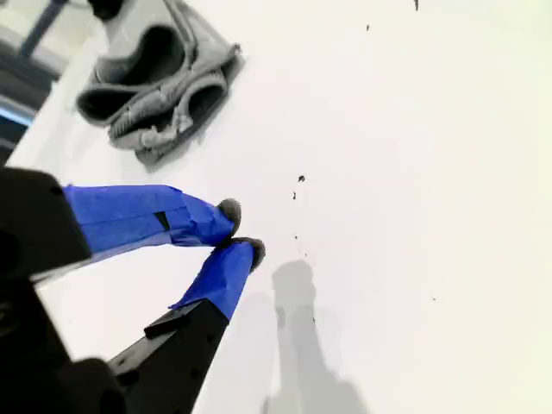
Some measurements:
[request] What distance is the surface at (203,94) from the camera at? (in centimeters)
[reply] The picture puts the surface at (203,94) at a depth of 26.5 cm.
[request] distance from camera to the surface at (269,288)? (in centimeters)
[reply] The camera's distance to the surface at (269,288) comes out to 17.3 cm.
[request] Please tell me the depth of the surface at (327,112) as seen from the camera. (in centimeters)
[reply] As far as I can tell, the surface at (327,112) is 18.9 cm from the camera.
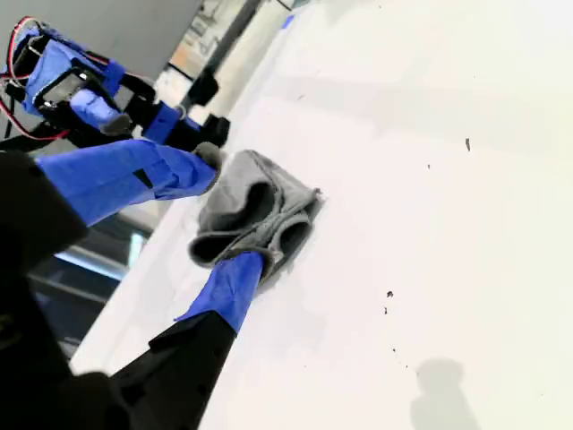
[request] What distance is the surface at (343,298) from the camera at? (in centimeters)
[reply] The picture puts the surface at (343,298) at a depth of 24.1 cm.
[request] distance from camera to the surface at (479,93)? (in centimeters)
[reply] The camera's distance to the surface at (479,93) comes out to 23.4 cm.
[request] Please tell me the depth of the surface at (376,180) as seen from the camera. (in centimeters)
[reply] As far as I can tell, the surface at (376,180) is 27.3 cm from the camera.
